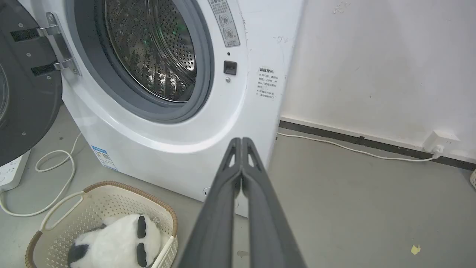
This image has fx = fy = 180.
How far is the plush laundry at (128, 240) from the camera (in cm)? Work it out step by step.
Real size ≈ 21.4 cm
Opposite edges: (74, 240), (162, 240)
Size in the image = 162 - 74 = 88 px
Depth = focal length · real size / size in the image = 180 · 21.4 / 88 = 43.8 cm
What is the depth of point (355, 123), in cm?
80.7
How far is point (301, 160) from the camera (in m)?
0.790
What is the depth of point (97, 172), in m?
0.705
